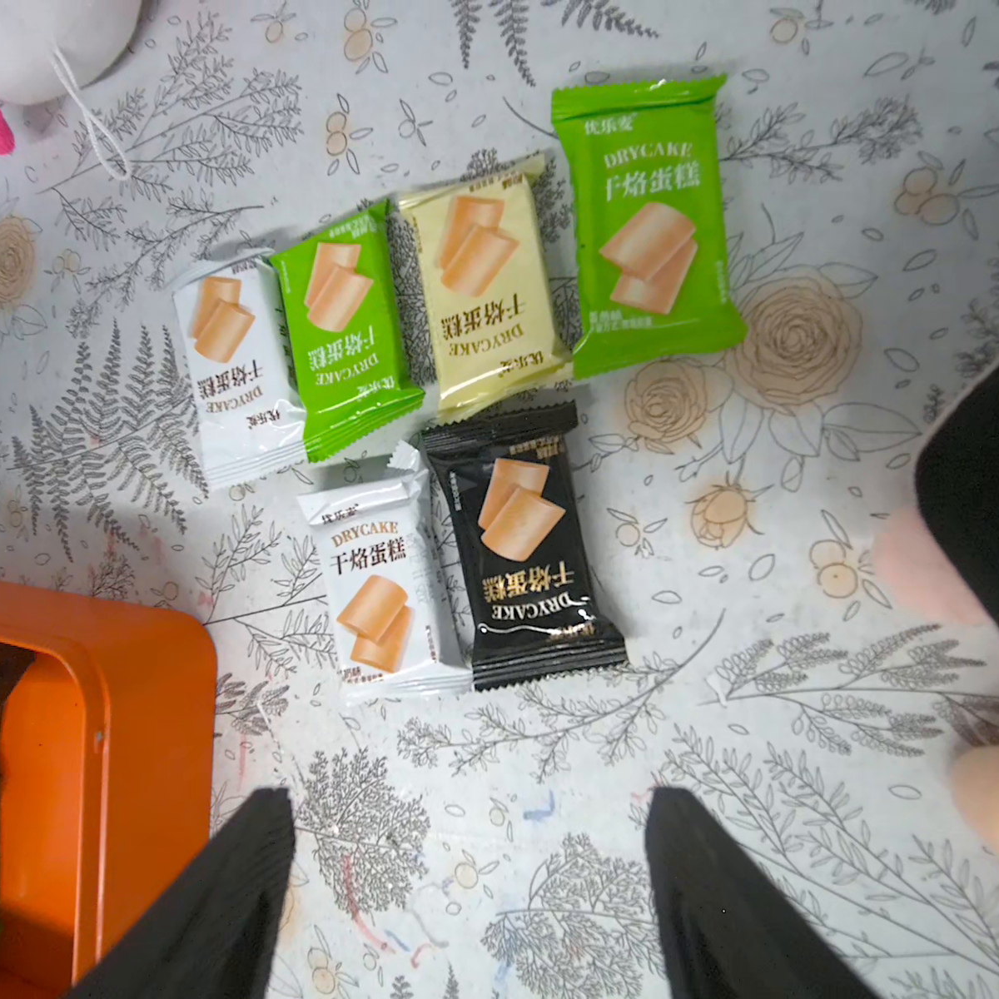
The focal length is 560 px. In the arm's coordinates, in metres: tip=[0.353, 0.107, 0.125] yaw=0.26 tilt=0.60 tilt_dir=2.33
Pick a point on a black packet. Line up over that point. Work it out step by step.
Black packet: pixel (546, 629)
Spot straight below the gripper: (563, 677)
Offset right in the image: about -0.005 m
Offset up in the image: about 0.016 m
Image right, in the arm's axes = (cos(yaw), sin(yaw)) = (cos(0.26), sin(0.26)) = (0.966, 0.257)
Image up, in the arm's axes = (-sin(yaw), cos(yaw)) = (-0.257, 0.966)
Move = offset right * image right + offset up * image up = -0.005 * (0.966, 0.257) + 0.016 * (-0.257, 0.966) = (-0.009, 0.014) m
Target = tip + move = (0.353, 0.107) + (-0.009, 0.014) = (0.344, 0.121) m
Distance to move = sqrt((-0.009)^2 + 0.014^2) = 0.017 m
Lined up already (within 0.02 m)? 0.017 < 0.02, so yes
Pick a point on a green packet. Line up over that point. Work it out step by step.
Green packet: pixel (635, 130)
Spot straight below the gripper: (563, 677)
Offset right in the image: about 0.026 m
Offset up in the image: about 0.163 m
Image right, in the arm's axes = (cos(yaw), sin(yaw)) = (cos(0.26), sin(0.26)) = (0.966, 0.257)
Image up, in the arm's axes = (-sin(yaw), cos(yaw)) = (-0.257, 0.966)
Move = offset right * image right + offset up * image up = 0.026 * (0.966, 0.257) + 0.163 * (-0.257, 0.966) = (-0.017, 0.164) m
Target = tip + move = (0.353, 0.107) + (-0.017, 0.164) = (0.336, 0.271) m
Distance to move = sqrt((-0.017)^2 + 0.164^2) = 0.165 m
Lined up already (within 0.02 m)? 0.165 >= 0.02, so no
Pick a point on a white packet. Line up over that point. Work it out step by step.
White packet: pixel (236, 335)
Spot straight below the gripper: (563, 677)
Offset right in the image: about -0.129 m
Offset up in the image: about 0.119 m
Image right, in the arm's axes = (cos(yaw), sin(yaw)) = (cos(0.26), sin(0.26)) = (0.966, 0.257)
Image up, in the arm's axes = (-sin(yaw), cos(yaw)) = (-0.257, 0.966)
Move = offset right * image right + offset up * image up = -0.129 * (0.966, 0.257) + 0.119 * (-0.257, 0.966) = (-0.155, 0.082) m
Target = tip + move = (0.353, 0.107) + (-0.155, 0.082) = (0.198, 0.189) m
Distance to move = sqrt((-0.155)^2 + 0.082^2) = 0.175 m
Lined up already (within 0.02 m)? 0.175 >= 0.02, so no
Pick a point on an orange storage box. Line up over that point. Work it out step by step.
Orange storage box: pixel (102, 754)
Spot straight below the gripper: (563, 677)
Offset right in the image: about -0.154 m
Offset up in the image: about -0.027 m
Image right, in the arm's axes = (cos(yaw), sin(yaw)) = (cos(0.26), sin(0.26)) = (0.966, 0.257)
Image up, in the arm's axes = (-sin(yaw), cos(yaw)) = (-0.257, 0.966)
Move = offset right * image right + offset up * image up = -0.154 * (0.966, 0.257) + (-0.027) * (-0.257, 0.966) = (-0.142, -0.066) m
Target = tip + move = (0.353, 0.107) + (-0.142, -0.066) = (0.211, 0.041) m
Distance to move = sqrt((-0.142)^2 + (-0.066)^2) = 0.157 m
Lined up already (within 0.02 m)? 0.157 >= 0.02, so no
